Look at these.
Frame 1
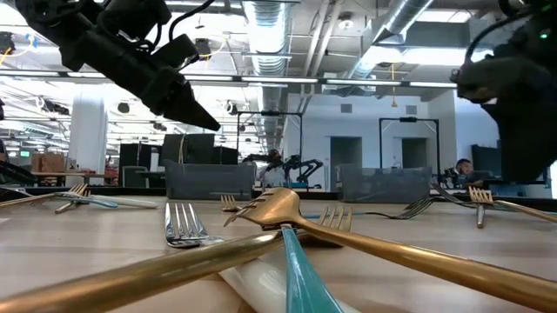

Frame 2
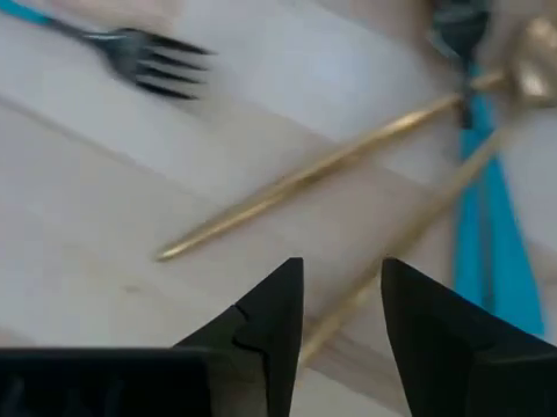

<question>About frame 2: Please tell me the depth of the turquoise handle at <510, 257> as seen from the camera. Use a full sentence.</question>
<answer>The distance from the camera to the turquoise handle at <510, 257> is 5.7 inches.</answer>
